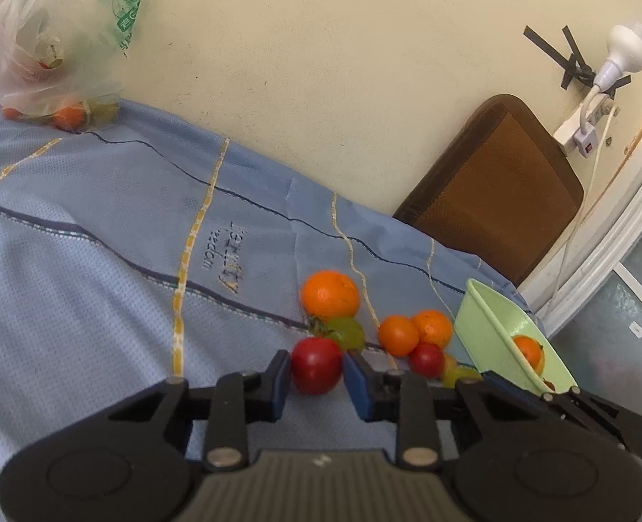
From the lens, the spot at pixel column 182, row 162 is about 30.7 centimetres away.
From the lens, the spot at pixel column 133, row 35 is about 26.8 centimetres away.
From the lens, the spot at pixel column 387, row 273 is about 36.0 centimetres away.
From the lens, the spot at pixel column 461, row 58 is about 35.1 centimetres away.
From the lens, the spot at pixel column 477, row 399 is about 8.1 centimetres away.
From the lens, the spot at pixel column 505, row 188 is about 46.0 centimetres away.
